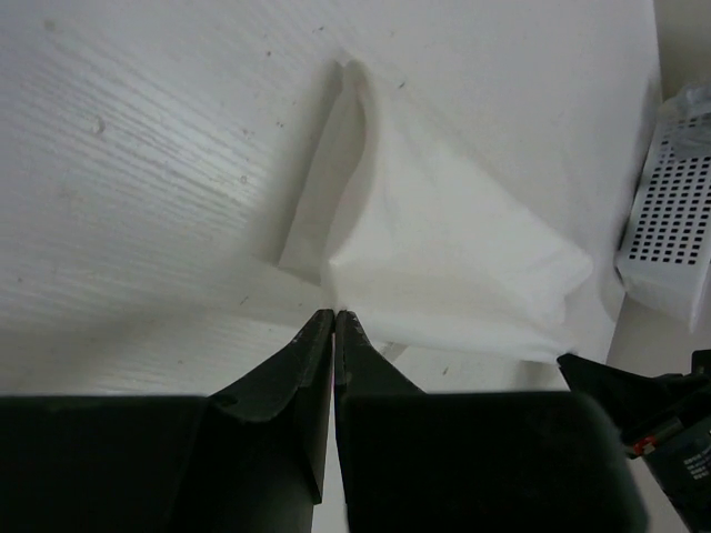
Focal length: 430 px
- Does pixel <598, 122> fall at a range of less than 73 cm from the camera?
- Yes
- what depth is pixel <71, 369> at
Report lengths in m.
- Approx. 0.127 m
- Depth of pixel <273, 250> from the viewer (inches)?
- Approx. 6.8 in
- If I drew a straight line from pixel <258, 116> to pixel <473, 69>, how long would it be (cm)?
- Approx. 15.8 cm
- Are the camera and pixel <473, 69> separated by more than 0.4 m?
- No
